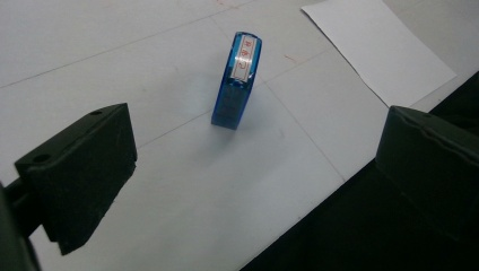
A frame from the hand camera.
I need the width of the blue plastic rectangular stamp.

Probably around 1.8cm.

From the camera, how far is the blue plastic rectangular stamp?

It's roughly 15.1cm from the lens.

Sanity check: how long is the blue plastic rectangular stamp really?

7.0cm, roughly.

